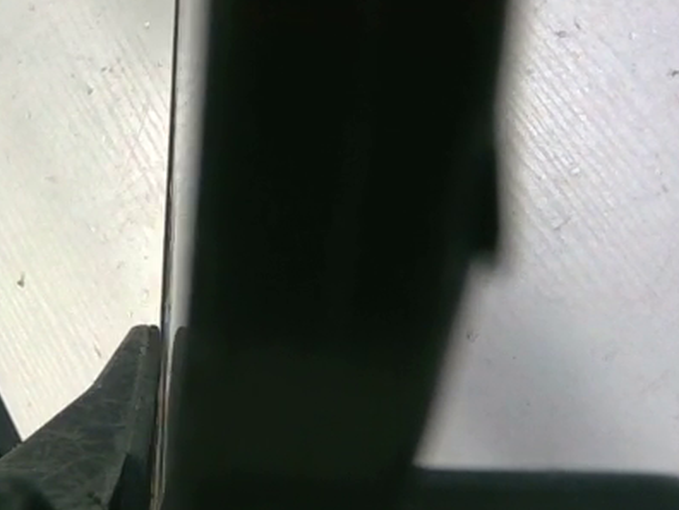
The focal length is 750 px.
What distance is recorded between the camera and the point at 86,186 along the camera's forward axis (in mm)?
308

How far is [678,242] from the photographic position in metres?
0.264

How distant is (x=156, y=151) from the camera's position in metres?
0.302

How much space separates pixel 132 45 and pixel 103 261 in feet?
0.304

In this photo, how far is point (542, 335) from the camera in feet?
0.890

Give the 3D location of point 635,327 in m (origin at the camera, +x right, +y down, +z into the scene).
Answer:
(0.094, 0.024, 0.266)

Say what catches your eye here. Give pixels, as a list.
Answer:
- whiteboard (338, 174)

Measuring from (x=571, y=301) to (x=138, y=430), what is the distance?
0.203m

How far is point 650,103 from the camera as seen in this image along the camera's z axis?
10.46 inches

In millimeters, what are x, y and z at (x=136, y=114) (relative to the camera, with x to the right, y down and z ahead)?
(-85, -59, 304)

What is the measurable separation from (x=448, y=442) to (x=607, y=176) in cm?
10.5

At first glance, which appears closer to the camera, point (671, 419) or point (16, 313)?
point (671, 419)

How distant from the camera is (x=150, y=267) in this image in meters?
0.302

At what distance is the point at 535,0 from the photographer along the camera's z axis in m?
0.273

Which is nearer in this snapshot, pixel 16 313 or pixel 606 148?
pixel 606 148

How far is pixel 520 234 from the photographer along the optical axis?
0.896 feet
